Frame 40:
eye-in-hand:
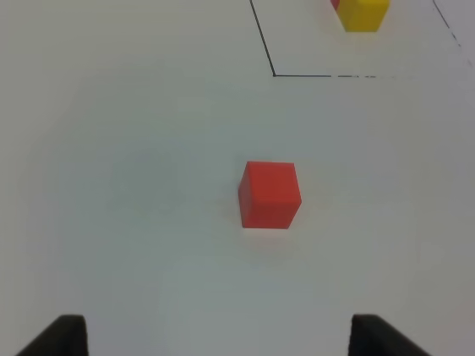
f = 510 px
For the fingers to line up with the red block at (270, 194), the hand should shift 1.7in right.
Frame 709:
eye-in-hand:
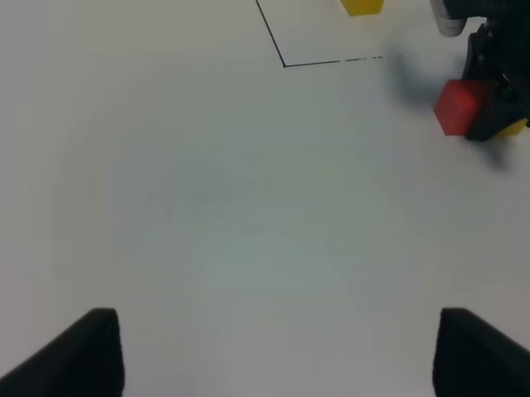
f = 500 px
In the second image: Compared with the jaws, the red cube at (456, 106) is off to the right.
